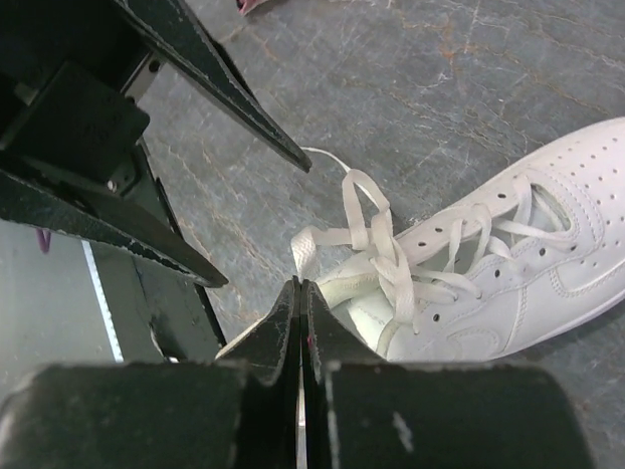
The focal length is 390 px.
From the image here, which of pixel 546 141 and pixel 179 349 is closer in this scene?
pixel 546 141

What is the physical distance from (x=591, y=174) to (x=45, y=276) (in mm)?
576

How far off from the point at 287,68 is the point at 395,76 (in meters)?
0.114

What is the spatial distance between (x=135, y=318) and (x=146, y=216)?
280 mm

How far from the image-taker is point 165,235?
0.536 ft

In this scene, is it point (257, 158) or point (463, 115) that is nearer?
point (463, 115)

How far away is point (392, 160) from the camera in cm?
31.9

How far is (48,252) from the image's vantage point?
50.6cm

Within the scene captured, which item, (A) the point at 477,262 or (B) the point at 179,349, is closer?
(A) the point at 477,262

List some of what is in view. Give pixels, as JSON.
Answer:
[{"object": "lace", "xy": [335, 237]}]

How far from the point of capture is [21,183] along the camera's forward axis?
4.92 inches

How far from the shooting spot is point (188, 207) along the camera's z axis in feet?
1.351

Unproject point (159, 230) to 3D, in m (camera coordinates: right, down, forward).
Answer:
(-0.065, -0.002, 0.164)

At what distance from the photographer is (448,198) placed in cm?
29.3

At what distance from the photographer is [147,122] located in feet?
0.591

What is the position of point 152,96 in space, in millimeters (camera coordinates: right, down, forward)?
(-197, -169, 479)

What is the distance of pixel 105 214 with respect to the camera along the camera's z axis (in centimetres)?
14.0

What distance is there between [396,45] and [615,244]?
0.235 m
